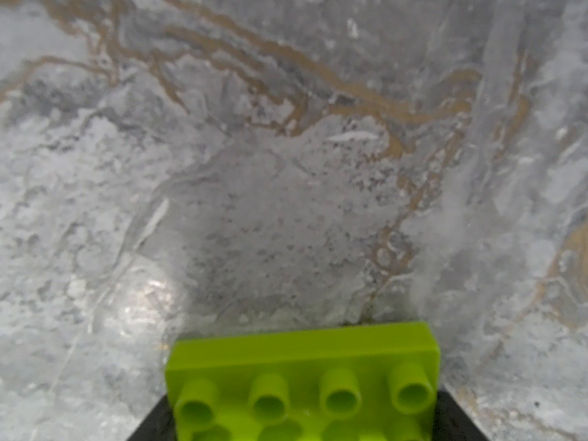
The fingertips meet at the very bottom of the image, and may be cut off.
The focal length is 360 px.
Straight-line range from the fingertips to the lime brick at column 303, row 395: 16mm.
